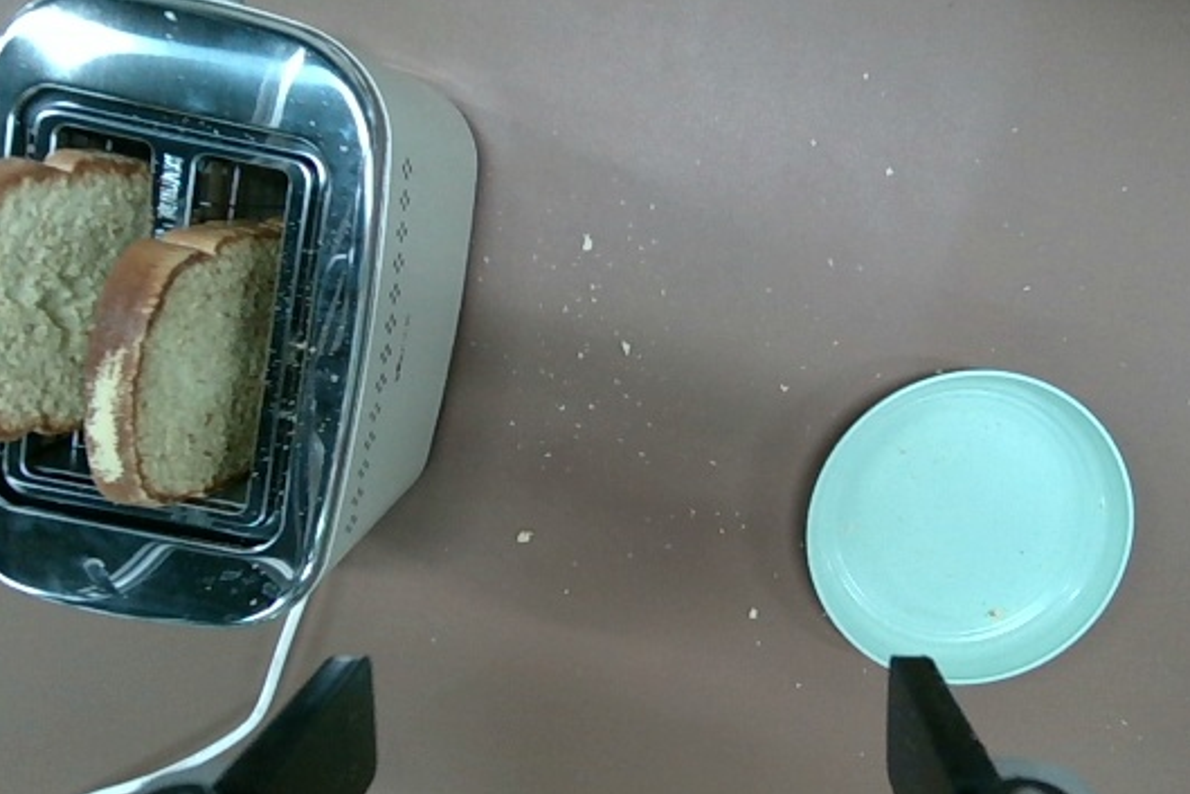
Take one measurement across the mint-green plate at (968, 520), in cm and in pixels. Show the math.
True span ≈ 19.9 cm
Opposite edges: (816, 481), (1124, 567)
Span in pixels = √((1124 - 816)² + (567 - 481)²) = 320 px
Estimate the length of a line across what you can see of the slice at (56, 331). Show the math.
True span ≈ 10.5 cm
Opposite edges: (56, 154), (56, 432)
Span in pixels = 432 - 154 = 278 px
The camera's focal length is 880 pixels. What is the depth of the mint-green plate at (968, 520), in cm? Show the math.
Depth = focal length · true span / span in pixels = 880 · 19.9 / 320 = 54.7 cm
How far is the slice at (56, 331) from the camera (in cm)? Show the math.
Depth = focal length · true span / span in pixels = 880 · 10.5 / 278 = 33.2 cm
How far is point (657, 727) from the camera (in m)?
0.563
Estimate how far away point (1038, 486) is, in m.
0.535
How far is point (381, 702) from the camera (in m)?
0.555
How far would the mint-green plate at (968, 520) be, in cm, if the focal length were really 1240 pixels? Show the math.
Depth = focal length · true span / span in pixels = 1240 · 19.9 / 320 = 77.1 cm
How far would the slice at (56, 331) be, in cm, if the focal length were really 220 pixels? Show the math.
Depth = focal length · true span / span in pixels = 220 · 10.5 / 278 = 8.3 cm
